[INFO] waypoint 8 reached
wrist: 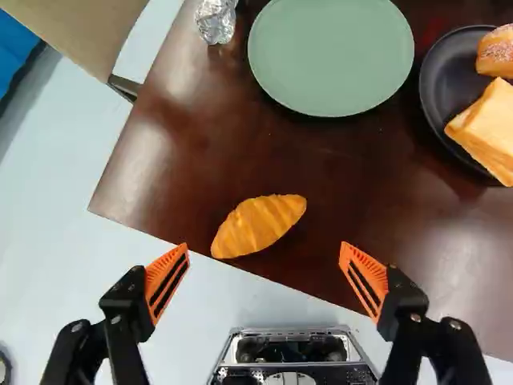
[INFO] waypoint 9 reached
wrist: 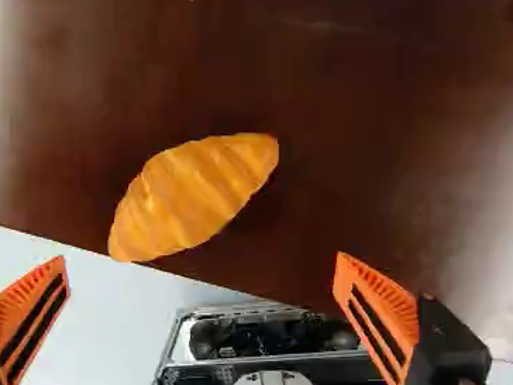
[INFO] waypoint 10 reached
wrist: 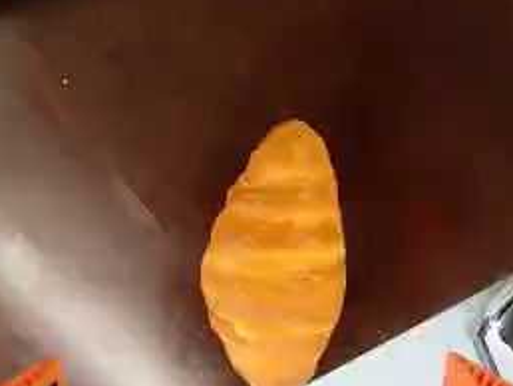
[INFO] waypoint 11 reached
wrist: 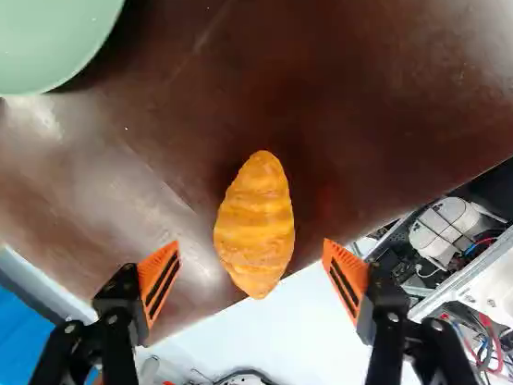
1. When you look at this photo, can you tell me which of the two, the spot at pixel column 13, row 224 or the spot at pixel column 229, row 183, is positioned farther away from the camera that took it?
The spot at pixel column 13, row 224
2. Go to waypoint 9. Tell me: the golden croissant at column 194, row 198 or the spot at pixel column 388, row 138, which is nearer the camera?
The golden croissant at column 194, row 198
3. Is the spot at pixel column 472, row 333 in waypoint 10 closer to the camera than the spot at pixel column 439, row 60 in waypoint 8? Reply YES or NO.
NO
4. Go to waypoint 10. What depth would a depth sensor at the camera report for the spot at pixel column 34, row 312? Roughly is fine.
28 cm
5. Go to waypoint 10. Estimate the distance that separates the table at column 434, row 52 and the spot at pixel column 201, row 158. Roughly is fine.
11 cm
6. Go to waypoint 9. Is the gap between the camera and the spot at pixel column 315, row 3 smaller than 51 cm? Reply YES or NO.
YES
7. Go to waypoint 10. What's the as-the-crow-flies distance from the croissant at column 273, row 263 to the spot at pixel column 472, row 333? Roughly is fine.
94 cm
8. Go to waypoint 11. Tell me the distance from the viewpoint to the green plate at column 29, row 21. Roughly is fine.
15 cm
